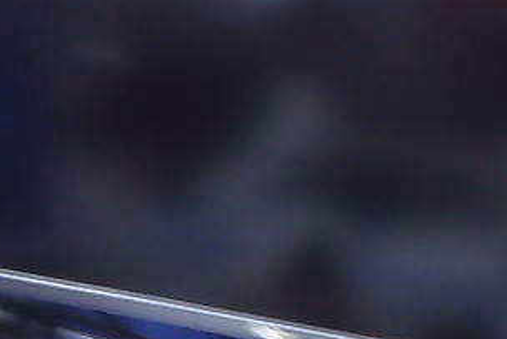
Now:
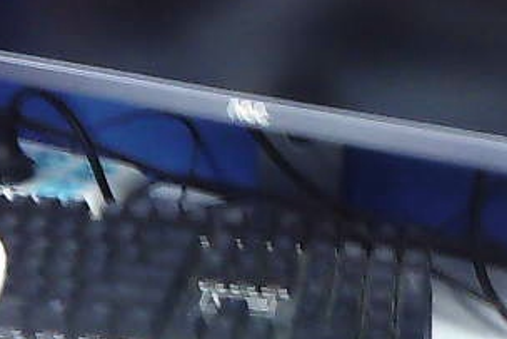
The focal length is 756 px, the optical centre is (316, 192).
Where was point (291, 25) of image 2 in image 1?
[303, 267]
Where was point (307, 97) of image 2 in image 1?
[318, 323]
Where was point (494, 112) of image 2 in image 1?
out of view
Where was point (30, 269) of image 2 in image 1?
out of view
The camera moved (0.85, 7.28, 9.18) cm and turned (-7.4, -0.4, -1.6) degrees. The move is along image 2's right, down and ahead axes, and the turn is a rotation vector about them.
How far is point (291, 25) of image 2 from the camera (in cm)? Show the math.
In image 1: (303, 267)
Lens distortion: small
Without the rotation = (303, 267) rotated by (7.4, 0.4, 1.6) degrees = (308, 169)
Disparity in y = 169 - 25 = 144 px
Pixels from centre = 169 - 192 = -23 px
Depth = (focal length · move down - pixels from centre · move ahead) / disparity = (756 · 7.28 - (-23) · 9.18) / 144 = (5503.68 - (-211.14)) / 144 = 5714.82 / 144 = 39.7 cm
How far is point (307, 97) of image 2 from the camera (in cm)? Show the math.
In image 1: (318, 323)
Lens distortion: small
Without the rotation = (318, 323) rotated by (7.4, 0.4, 1.6) degrees = (321, 224)
Disparity in y = 224 - 97 = 127 px
Pixels from centre = 224 - 192 = 32 px
Depth = (focal length · move down - pixels from centre · move ahead) / disparity = (756 · 7.28 - 32 · 9.18) / 127 = (5503.68 - 293.76) / 127 = 5209.92 / 127 = 41.0 cm
